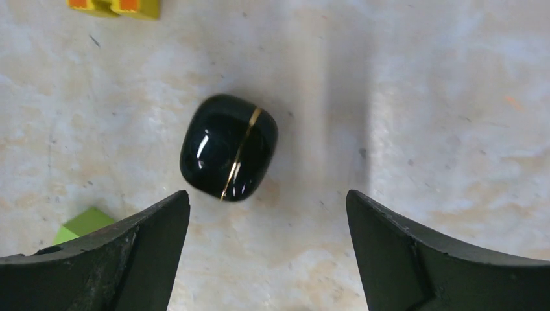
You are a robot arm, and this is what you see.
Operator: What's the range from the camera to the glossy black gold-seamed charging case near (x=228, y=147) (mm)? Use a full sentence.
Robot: Along the camera's viewing axis, the glossy black gold-seamed charging case near (x=228, y=147) is 130 millimetres out.
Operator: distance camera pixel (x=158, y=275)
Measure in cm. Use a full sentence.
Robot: From where the picture was taken, pixel (x=158, y=275) is about 10.7 centimetres away.
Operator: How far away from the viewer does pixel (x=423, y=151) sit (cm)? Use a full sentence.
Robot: Pixel (x=423, y=151) sits 14.8 centimetres from the camera.
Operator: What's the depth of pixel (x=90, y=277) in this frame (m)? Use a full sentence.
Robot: Pixel (x=90, y=277) is at a depth of 0.067 metres.
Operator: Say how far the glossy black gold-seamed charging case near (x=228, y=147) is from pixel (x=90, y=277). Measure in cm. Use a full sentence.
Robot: The direct distance between the glossy black gold-seamed charging case near (x=228, y=147) and pixel (x=90, y=277) works out to 7.5 centimetres.
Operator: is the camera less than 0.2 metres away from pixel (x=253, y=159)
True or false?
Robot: true
